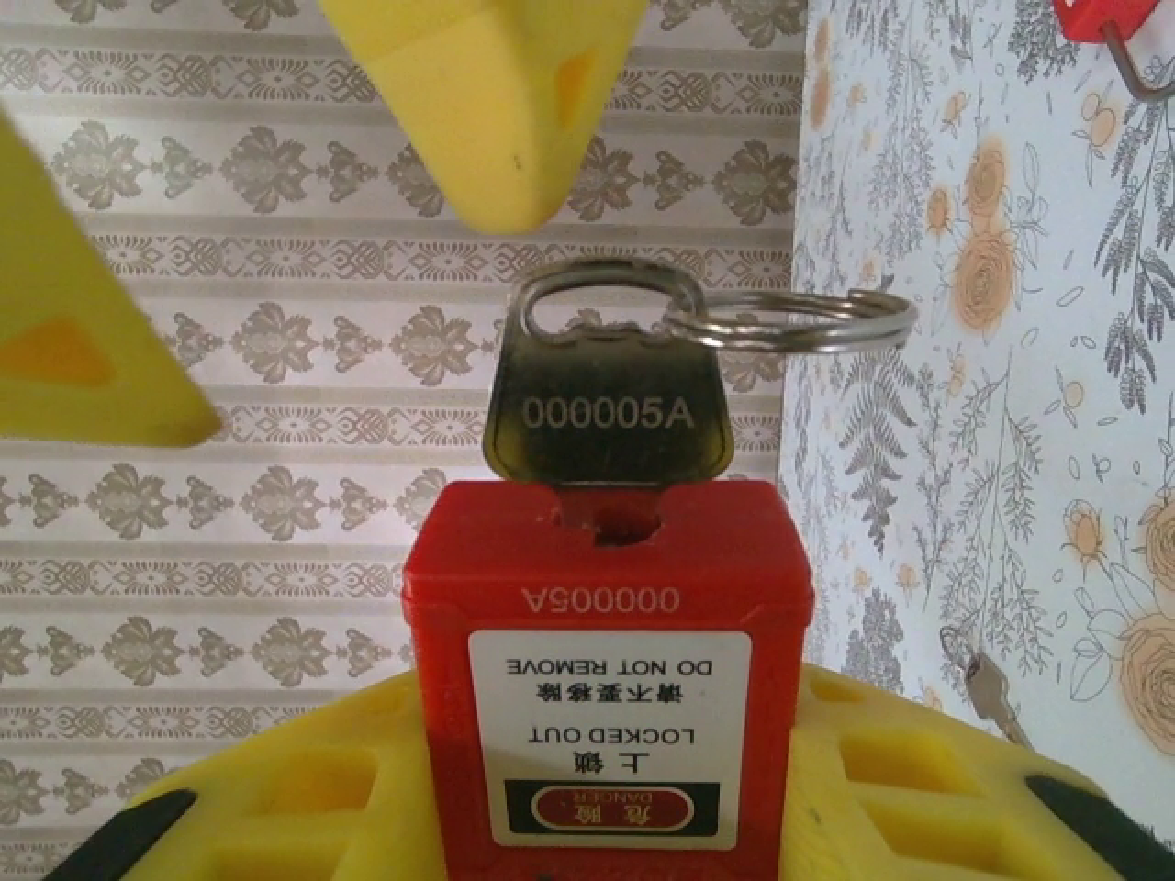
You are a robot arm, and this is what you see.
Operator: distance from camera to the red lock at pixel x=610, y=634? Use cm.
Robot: ~6.7 centimetres
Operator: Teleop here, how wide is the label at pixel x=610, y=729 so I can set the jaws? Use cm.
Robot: ~2.6 centimetres
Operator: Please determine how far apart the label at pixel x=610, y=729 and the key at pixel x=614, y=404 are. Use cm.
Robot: ~3.3 centimetres
